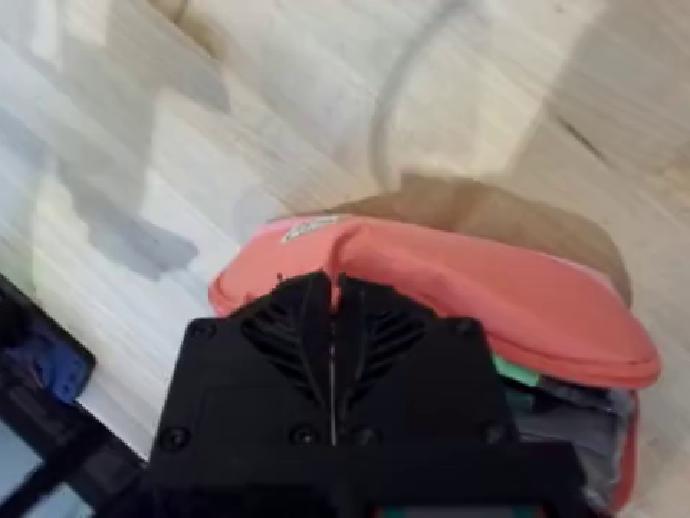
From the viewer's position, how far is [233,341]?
0.146m

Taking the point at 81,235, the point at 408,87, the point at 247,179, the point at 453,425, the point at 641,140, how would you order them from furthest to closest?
the point at 81,235 → the point at 247,179 → the point at 408,87 → the point at 641,140 → the point at 453,425

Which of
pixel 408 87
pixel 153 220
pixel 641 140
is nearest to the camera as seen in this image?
pixel 641 140

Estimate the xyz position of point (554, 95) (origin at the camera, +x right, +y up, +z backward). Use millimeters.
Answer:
(99, 77, -250)

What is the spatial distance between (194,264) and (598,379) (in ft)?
0.864

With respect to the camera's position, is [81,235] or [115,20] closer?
[115,20]

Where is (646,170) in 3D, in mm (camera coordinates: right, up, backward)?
(141, 41, -249)

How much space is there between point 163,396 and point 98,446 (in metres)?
1.194

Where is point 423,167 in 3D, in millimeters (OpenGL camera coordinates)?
(42, 50, -286)

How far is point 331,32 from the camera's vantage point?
274 millimetres

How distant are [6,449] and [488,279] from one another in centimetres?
241.0

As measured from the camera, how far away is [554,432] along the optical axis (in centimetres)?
25.3

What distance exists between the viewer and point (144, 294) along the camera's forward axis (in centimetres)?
40.2

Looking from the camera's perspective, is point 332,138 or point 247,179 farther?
point 247,179

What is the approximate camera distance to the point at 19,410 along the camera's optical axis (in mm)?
2145

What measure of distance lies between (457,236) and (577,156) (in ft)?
0.245

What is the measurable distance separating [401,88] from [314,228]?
89mm

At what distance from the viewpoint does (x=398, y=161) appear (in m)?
0.289

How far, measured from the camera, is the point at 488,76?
257mm

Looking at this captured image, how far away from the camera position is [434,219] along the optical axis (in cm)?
29.5

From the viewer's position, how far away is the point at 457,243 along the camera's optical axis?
238 mm

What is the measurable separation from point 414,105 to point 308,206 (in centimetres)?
8.9

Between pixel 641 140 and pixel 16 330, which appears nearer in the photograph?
pixel 641 140
